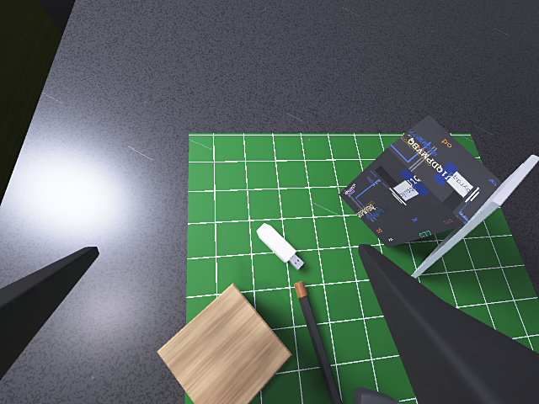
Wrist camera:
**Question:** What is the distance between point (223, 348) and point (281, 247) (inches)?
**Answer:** 3.9

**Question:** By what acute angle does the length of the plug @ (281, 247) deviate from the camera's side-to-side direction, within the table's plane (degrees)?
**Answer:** 44

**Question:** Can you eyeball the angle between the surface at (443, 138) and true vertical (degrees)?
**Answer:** 90

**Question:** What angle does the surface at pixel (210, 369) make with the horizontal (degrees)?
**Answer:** 0

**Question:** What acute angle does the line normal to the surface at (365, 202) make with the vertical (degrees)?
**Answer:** 90

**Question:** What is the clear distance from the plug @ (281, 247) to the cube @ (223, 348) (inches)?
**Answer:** 1.8

